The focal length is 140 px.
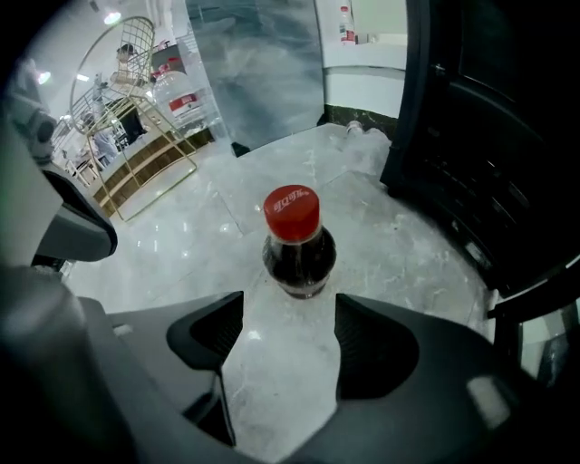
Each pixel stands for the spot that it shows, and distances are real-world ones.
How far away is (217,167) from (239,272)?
424 mm

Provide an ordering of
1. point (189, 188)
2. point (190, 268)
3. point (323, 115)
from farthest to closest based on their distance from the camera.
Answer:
point (323, 115)
point (189, 188)
point (190, 268)

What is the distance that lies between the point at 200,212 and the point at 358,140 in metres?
0.421

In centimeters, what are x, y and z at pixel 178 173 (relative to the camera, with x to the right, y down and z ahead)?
(-51.1, -25.3, 52.6)

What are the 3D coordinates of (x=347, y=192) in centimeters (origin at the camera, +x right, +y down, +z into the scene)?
(13.2, -7.5, 27.8)

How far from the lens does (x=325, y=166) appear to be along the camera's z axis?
347 millimetres

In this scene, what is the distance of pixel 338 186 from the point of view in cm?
29.4

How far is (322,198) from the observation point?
0.911 feet

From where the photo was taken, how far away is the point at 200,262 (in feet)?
0.771

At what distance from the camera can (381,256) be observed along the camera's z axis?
0.188 meters

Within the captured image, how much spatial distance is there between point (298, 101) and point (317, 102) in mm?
110

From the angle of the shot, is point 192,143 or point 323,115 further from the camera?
point 192,143

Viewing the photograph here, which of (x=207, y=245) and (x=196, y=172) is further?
(x=196, y=172)

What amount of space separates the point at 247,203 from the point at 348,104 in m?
0.614

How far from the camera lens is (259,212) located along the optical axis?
11.17 inches

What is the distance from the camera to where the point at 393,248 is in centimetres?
19.0

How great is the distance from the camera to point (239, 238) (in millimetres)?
252
